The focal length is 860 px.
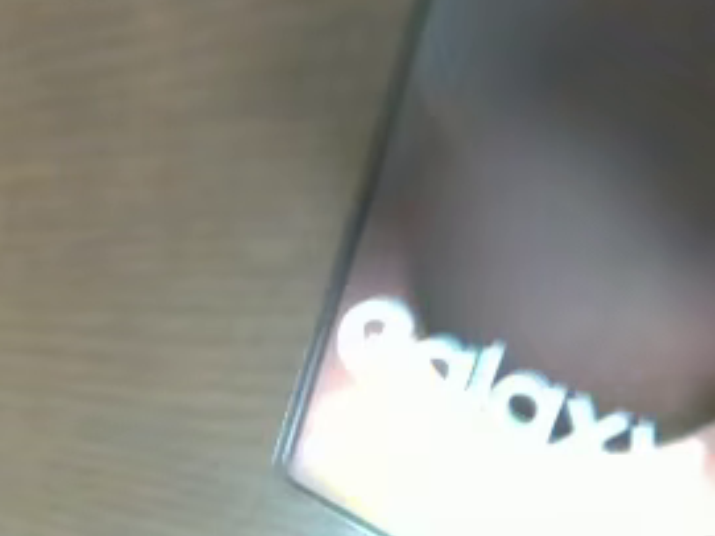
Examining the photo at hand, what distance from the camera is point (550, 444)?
0.443 feet

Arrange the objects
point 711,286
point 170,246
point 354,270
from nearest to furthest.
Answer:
point 711,286 < point 354,270 < point 170,246

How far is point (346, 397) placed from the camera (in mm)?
150

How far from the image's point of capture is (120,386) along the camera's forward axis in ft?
0.60

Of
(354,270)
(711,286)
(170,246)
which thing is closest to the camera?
(711,286)

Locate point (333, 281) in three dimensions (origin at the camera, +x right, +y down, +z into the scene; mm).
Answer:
(-5, 3, 158)

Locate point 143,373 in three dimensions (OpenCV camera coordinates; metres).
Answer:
(-0.046, 0.023, 0.179)

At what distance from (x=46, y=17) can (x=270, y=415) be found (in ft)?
0.33

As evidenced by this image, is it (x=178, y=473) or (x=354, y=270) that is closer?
(x=354, y=270)

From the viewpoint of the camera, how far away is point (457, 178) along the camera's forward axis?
0.458 ft

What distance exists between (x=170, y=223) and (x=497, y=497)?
0.08 meters

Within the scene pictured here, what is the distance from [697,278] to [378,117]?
0.06 m

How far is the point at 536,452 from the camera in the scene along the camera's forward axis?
0.446ft

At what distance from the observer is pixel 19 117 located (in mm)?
190

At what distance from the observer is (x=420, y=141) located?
14.2cm

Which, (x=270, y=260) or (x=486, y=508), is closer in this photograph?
(x=486, y=508)

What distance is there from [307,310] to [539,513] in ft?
0.18

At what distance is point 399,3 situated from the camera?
0.15m

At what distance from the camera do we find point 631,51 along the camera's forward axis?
0.13 metres

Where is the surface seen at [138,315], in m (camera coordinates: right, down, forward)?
(-0.047, 0.010, 0.179)

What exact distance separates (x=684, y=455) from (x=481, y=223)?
44mm

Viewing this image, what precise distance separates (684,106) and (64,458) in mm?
145
